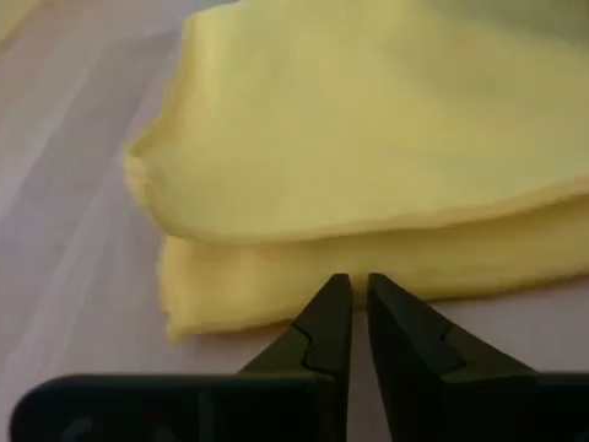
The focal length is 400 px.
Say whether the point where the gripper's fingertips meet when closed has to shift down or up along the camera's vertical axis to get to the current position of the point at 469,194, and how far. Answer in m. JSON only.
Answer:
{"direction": "up", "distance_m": 0.027}

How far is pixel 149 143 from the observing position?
16.6 centimetres

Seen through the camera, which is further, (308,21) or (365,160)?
(308,21)

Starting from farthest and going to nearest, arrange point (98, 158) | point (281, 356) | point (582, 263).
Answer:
point (98, 158)
point (582, 263)
point (281, 356)

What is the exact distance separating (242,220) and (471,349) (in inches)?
3.34

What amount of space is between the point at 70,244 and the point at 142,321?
5.6cm

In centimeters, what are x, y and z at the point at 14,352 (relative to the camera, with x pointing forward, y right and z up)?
(14.9, -10.1, -4.8)

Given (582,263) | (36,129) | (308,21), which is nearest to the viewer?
(582,263)

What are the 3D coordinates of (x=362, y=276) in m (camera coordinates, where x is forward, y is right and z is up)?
(0.114, 0.020, -0.016)

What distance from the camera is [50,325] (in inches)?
5.91

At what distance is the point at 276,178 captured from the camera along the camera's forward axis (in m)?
0.14

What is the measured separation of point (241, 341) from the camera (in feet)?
0.40

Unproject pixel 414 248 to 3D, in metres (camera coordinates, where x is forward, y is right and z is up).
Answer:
(0.112, 0.034, -0.008)

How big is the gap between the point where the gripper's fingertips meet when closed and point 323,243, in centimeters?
2.0

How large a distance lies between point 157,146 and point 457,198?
0.12 m

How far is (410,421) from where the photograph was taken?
0.07 m

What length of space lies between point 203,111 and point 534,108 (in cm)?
12.2

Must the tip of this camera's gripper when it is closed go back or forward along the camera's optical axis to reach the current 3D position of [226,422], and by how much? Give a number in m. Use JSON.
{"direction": "back", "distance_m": 0.072}

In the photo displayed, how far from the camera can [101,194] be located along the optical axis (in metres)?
0.18

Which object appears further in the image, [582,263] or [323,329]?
[582,263]

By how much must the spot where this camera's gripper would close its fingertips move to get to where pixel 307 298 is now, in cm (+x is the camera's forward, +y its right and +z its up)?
(0.9, -1.4, -0.3)

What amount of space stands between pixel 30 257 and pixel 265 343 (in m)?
0.12

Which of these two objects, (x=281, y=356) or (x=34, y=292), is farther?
(x=34, y=292)

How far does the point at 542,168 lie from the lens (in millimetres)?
108

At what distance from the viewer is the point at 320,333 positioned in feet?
0.23

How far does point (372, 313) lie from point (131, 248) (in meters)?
0.10

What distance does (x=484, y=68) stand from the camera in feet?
0.44
